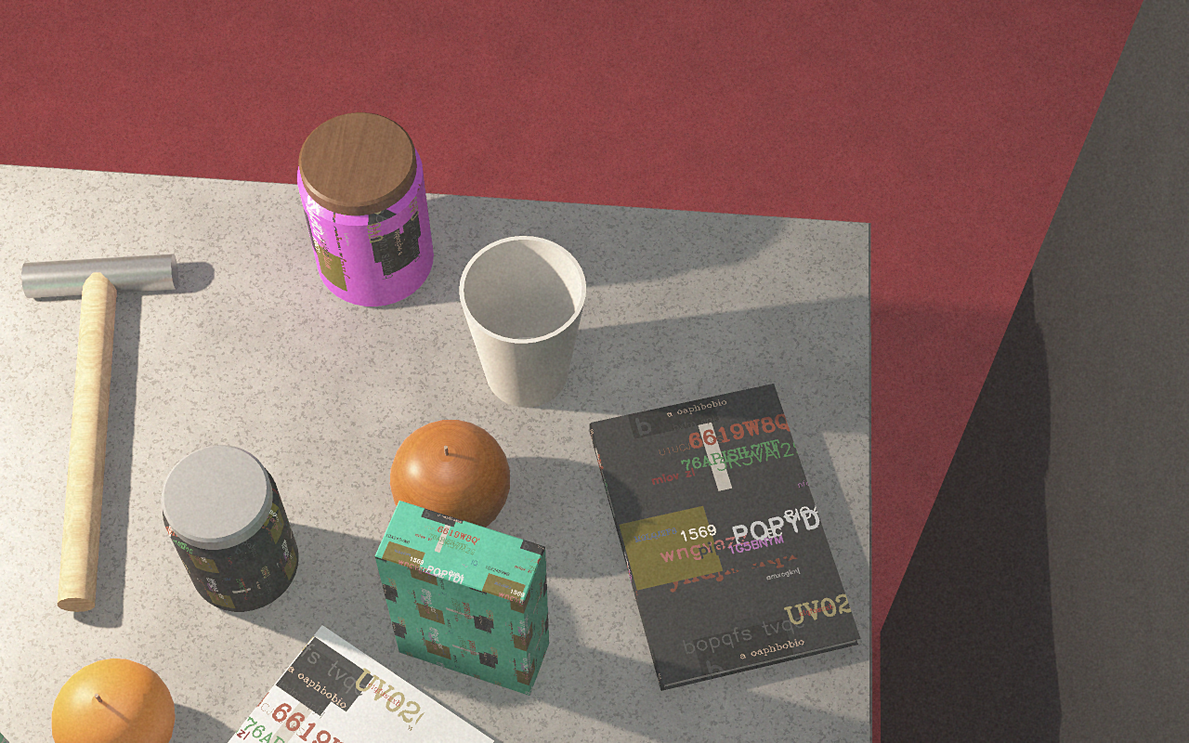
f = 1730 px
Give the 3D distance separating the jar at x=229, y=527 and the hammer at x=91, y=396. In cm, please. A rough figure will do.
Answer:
21
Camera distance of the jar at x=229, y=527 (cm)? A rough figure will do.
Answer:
109
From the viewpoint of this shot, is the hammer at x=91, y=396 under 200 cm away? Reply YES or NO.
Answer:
YES
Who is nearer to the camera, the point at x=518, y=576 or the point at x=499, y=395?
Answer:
point at x=518, y=576
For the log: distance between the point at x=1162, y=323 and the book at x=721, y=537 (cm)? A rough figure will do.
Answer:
33
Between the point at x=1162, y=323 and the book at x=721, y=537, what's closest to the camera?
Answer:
point at x=1162, y=323
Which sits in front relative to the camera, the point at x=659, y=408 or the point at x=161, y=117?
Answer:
point at x=659, y=408
